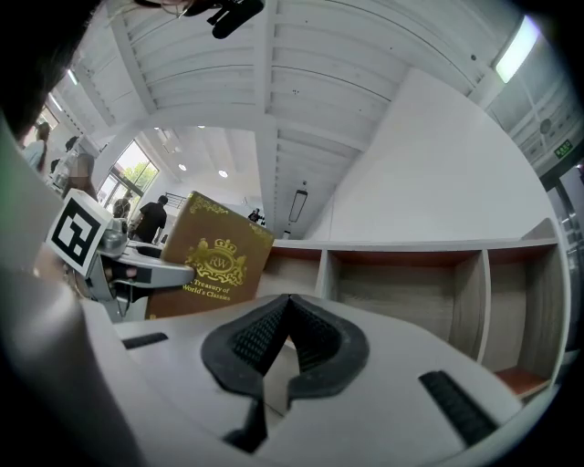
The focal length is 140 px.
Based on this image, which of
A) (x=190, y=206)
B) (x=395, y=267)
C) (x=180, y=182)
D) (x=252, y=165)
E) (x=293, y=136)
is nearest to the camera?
(x=190, y=206)

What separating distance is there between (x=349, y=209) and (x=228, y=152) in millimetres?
4467

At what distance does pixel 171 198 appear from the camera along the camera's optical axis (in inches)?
211.67

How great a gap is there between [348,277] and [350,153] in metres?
1.874

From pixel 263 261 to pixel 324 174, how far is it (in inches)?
87.50

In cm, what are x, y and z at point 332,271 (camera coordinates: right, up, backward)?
(9.7, -10.2, -31.3)

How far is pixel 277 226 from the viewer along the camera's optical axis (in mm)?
4713

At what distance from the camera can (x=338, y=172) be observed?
6.677 feet

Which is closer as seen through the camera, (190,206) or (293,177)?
(190,206)

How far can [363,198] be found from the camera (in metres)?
1.277

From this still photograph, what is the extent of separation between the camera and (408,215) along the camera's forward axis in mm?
665

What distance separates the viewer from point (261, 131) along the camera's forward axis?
144.3cm

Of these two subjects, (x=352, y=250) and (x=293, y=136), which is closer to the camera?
(x=352, y=250)

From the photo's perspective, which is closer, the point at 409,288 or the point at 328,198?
the point at 409,288

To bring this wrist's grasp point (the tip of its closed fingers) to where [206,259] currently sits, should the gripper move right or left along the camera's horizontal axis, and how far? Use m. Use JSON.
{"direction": "left", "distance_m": 0.118}

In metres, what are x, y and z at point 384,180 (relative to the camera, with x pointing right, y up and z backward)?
(0.755, 0.396, -0.966)

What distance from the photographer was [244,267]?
214 millimetres

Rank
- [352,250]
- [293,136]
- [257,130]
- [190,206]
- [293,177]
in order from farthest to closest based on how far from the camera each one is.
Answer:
[293,177] > [293,136] > [257,130] > [352,250] > [190,206]

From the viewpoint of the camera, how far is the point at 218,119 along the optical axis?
1320 mm

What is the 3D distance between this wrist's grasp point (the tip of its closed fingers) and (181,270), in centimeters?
14.0

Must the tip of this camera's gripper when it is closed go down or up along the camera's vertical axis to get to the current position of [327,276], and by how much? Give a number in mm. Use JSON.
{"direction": "down", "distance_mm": 51}

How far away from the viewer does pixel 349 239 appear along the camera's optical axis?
137.5 cm

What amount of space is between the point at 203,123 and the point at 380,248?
2.203 meters

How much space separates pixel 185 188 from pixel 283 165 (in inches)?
257.18

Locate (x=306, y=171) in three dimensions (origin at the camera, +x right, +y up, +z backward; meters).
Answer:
(0.237, 0.962, -2.186)

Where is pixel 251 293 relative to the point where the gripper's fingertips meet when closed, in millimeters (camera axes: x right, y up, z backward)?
(-62, -57, -111)

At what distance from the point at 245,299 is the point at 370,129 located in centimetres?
191.2
